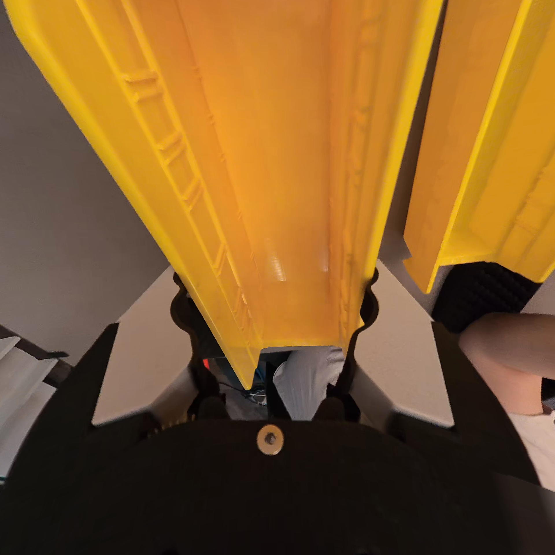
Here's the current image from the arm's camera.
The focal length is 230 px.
In this image, pixel column 9, row 231 is behind pixel column 389, row 50 by roughly 24.7 cm.
Pixel column 189, row 516 sits 4.1 cm from the camera.
Pixel column 133, row 317 sits 8.8 cm from the camera.
The camera is separated from pixel column 273, row 269 by 27.0 cm.
The distance from the camera to pixel column 222, row 263 is 17.0 cm.
